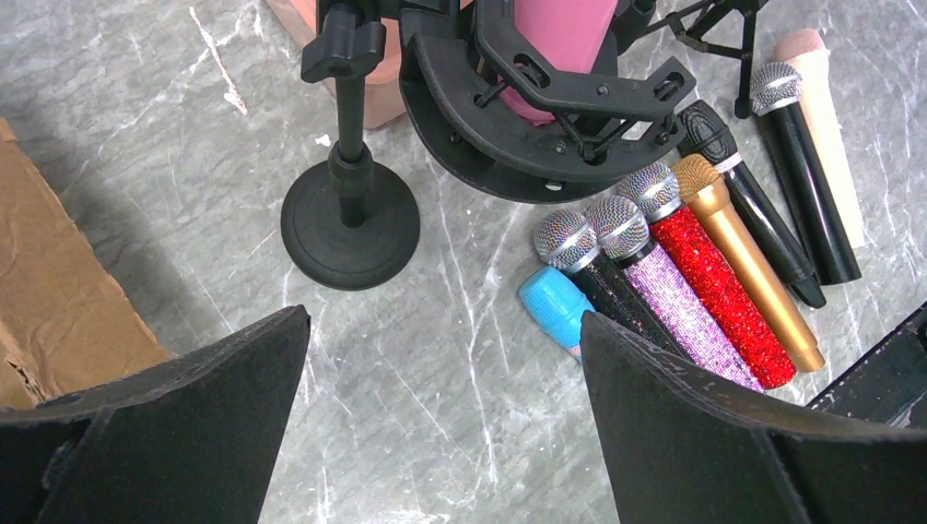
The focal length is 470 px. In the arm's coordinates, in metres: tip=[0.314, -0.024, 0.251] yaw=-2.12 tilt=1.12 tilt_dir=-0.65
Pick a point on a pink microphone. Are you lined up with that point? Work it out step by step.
Pink microphone: at (561, 24)
Where the gripper would land if lowered vertically: (394, 351)
Offset right in the image ~ 0.025 m
Offset up in the image ~ 0.081 m
Image right, in the arm's axes = (cos(yaw), sin(yaw)) = (cos(-2.12), sin(-2.12)) = (-0.522, -0.853)
Image up, in the arm's axes = (-sin(yaw), cos(yaw)) = (0.853, -0.522)
Move = offset right * image right + offset up * image up = 0.025 * (-0.522, -0.853) + 0.081 * (0.853, -0.522) = (0.056, -0.064) m
New position = tip + move = (0.314, -0.024) + (0.056, -0.064) = (0.370, -0.088) m
Length of the move = sqrt(0.056**2 + (-0.064)**2) = 0.085 m
Lined up (within 0.02 m)? 0.085 >= 0.02, so no
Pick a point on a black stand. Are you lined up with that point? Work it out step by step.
Black stand: at (349, 217)
Where the gripper would land if lowered vertically: (394, 351)
Offset right in the image ~ -0.041 m
Offset up in the image ~ 0.093 m
Image right, in the arm's axes = (cos(yaw), sin(yaw)) = (cos(-2.12), sin(-2.12)) = (-0.522, -0.853)
Image up, in the arm's axes = (-sin(yaw), cos(yaw)) = (0.853, -0.522)
Move = offset right * image right + offset up * image up = -0.041 * (-0.522, -0.853) + 0.093 * (0.853, -0.522) = (0.101, -0.014) m
New position = tip + move = (0.314, -0.024) + (0.101, -0.014) = (0.415, -0.038) m
Length of the move = sqrt(0.101**2 + (-0.014)**2) = 0.102 m
Lined up (within 0.02 m)? 0.102 >= 0.02, so no
